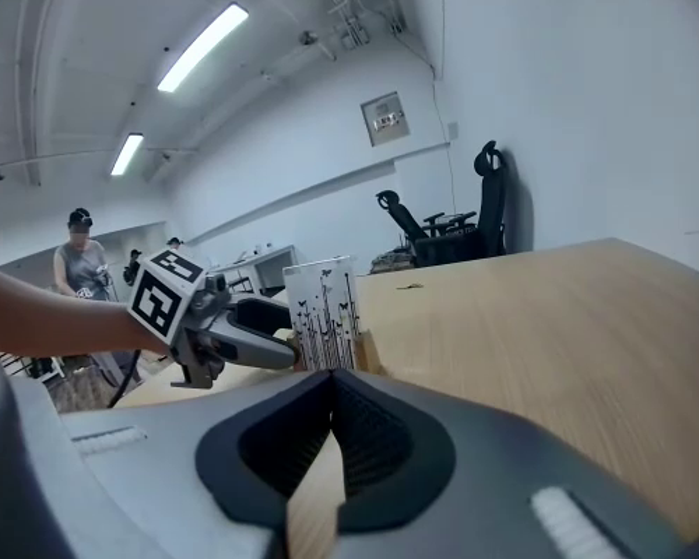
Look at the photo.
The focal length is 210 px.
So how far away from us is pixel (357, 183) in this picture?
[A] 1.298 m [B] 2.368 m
B
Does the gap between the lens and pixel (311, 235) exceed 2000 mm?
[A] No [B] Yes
B
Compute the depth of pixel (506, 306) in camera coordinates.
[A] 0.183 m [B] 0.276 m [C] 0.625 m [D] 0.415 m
B
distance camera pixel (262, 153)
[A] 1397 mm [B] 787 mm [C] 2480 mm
C
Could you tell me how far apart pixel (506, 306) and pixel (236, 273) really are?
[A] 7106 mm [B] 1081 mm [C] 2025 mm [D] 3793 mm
D
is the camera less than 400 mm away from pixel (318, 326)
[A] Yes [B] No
A
